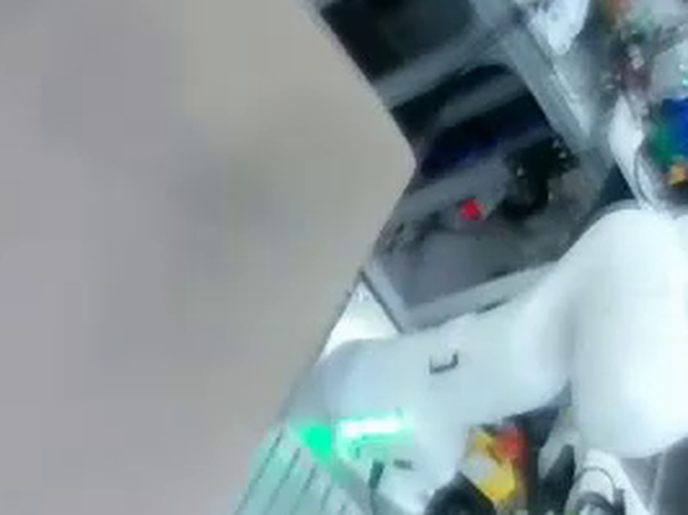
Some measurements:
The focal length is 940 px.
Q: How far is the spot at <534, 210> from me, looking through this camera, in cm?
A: 299 cm
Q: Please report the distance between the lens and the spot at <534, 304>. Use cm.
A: 92 cm
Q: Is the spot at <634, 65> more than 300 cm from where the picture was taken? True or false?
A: false
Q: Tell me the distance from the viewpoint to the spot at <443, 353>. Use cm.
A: 95 cm
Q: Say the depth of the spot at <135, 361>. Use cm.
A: 66 cm
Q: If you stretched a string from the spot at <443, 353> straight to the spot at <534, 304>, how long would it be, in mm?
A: 107 mm
